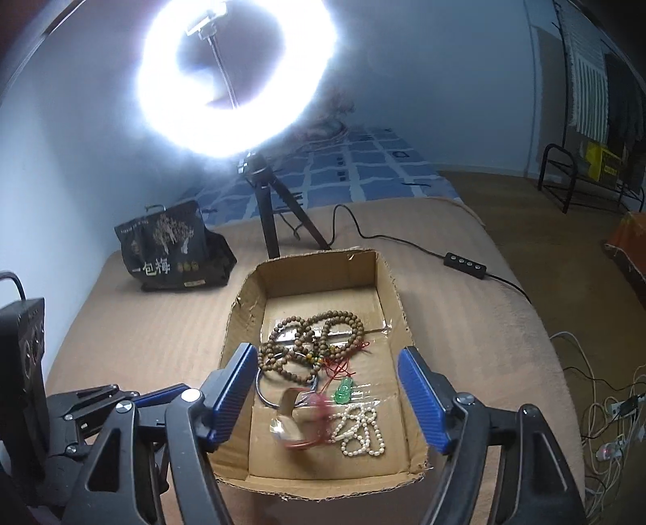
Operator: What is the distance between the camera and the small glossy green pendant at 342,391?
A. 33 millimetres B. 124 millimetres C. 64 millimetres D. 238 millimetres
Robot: D. 238 millimetres
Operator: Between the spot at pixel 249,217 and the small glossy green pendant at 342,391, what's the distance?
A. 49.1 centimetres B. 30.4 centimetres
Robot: A. 49.1 centimetres
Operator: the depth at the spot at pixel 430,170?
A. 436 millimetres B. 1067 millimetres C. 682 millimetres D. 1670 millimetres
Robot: C. 682 millimetres
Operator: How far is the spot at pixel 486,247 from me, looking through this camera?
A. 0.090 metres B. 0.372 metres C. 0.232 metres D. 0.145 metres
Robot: B. 0.372 metres
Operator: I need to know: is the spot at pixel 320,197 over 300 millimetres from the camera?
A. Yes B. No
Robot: A. Yes
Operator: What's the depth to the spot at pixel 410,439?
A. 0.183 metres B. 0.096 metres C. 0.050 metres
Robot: A. 0.183 metres
